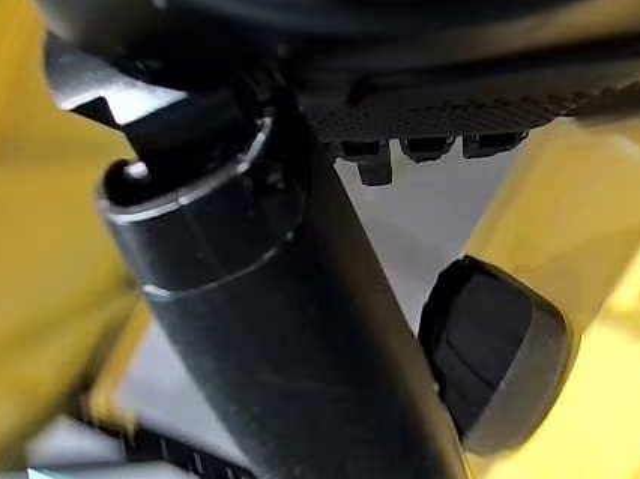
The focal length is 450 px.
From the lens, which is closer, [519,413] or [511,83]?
[511,83]

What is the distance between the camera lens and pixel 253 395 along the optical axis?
0.205 feet

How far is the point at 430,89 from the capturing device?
0.056 m

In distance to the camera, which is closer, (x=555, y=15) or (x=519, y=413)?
(x=555, y=15)

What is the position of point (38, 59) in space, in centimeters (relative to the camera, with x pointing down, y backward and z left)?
(-7.4, -20.4, 11.5)

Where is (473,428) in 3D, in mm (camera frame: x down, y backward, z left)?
(134, -305, -109)

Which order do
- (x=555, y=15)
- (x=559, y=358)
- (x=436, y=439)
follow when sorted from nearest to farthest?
(x=555, y=15) → (x=436, y=439) → (x=559, y=358)

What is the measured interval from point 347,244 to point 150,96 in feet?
0.098

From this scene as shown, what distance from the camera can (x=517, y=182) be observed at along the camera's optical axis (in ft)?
1.697

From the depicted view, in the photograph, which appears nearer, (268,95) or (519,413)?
(268,95)

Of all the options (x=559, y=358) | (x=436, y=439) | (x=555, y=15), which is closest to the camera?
(x=555, y=15)

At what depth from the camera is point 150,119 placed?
56 millimetres

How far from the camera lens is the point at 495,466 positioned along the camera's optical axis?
1.024 feet

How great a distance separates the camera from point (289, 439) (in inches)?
2.55

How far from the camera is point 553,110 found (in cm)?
6.5

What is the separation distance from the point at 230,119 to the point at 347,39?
1.6 centimetres

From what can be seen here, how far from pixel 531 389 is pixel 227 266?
29.5cm

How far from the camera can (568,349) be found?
294 mm

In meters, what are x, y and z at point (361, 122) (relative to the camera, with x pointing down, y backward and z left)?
(-0.018, -0.069, -0.007)

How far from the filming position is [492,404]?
11.51 inches
